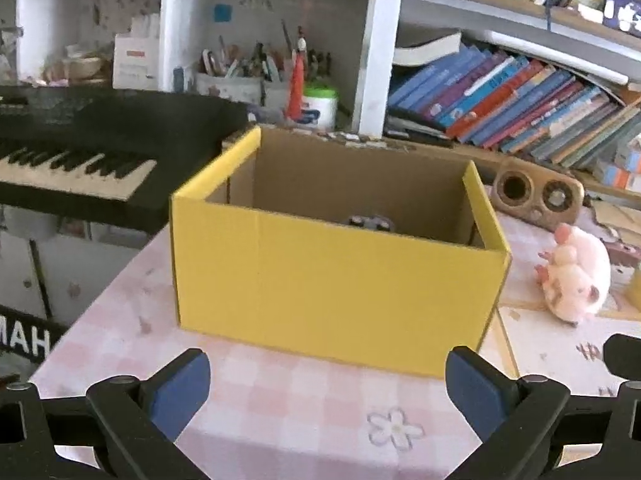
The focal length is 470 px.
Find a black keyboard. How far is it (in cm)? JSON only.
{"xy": [102, 155], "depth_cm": 64.1}
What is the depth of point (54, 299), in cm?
112.9
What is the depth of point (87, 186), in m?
0.557
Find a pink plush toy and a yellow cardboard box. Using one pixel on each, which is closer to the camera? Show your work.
Pink plush toy: at (574, 280), depth ≈ 41.2 cm
Yellow cardboard box: at (273, 265), depth ≈ 32.1 cm
Compare the depths: 32.1 < 41.2
Closer to the camera: yellow cardboard box
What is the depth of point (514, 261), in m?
0.540
